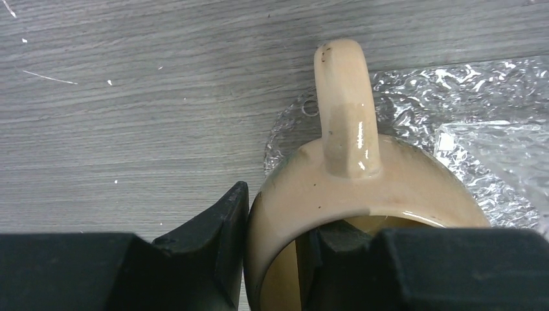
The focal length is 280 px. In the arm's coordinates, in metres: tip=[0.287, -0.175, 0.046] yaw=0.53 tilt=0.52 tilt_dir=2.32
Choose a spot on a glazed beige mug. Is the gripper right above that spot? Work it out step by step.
Glazed beige mug: at (362, 194)
Where the gripper would land: (269, 190)
Gap right in the picture ~ 0.036 m
Gap up in the picture ~ 0.030 m
Picture right, in the arm's axes = (cos(yaw), sin(yaw)) = (cos(0.53), sin(0.53)) = (0.863, 0.506)
Picture up, in the arm's axes = (-sin(yaw), cos(yaw)) = (-0.506, 0.863)
Move = gap right * picture right + gap up * picture up = 0.036 * (0.863, 0.506) + 0.030 * (-0.506, 0.863) = (0.016, 0.044) m
Goal = tip + move = (0.287, -0.175) + (0.016, 0.044) = (0.303, -0.131) m
Length of the move = sqrt(0.016**2 + 0.044**2) = 0.047 m
Lined up (within 0.02 m)? 0.047 >= 0.02, so no
